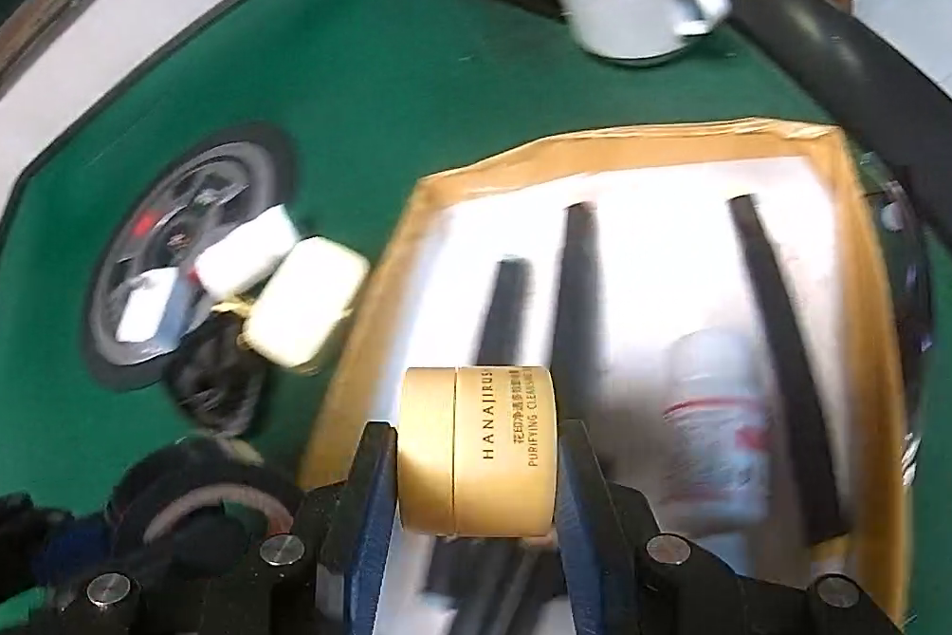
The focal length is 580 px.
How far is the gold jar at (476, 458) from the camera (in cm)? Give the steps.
Real size: about 3.7 cm
Endpoints: (476, 366), (476, 539)
Size in pixels = 539 - 366 = 173 px
Depth = focal length * real size / size in pixels = 580 * 3.7 / 173 = 12.4 cm
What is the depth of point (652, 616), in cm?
6.8
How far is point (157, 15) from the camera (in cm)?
115.0
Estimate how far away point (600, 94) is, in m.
0.293
